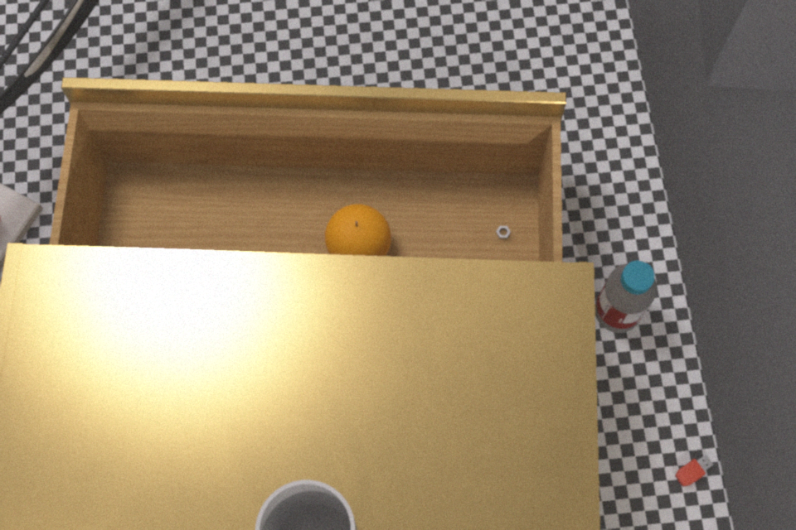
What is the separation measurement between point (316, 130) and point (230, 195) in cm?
13.6

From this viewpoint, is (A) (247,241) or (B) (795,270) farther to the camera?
(B) (795,270)

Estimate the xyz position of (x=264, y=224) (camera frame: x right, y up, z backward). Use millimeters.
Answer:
(-141, 43, -1184)

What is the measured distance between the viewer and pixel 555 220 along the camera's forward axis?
105.5cm

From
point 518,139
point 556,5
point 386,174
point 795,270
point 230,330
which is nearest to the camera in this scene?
point 230,330

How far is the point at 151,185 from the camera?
1.200 m

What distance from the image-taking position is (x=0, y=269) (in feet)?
3.882

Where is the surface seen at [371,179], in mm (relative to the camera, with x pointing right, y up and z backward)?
(-29, 92, -1201)

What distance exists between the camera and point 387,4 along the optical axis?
1294mm

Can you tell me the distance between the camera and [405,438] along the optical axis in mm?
941

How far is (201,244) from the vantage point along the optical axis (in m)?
1.177

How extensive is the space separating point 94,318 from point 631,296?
0.498 meters

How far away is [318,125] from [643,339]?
39.7cm

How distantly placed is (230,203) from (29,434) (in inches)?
13.80

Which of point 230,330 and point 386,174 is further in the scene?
point 386,174

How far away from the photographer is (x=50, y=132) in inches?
48.82

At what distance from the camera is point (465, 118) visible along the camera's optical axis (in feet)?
3.581
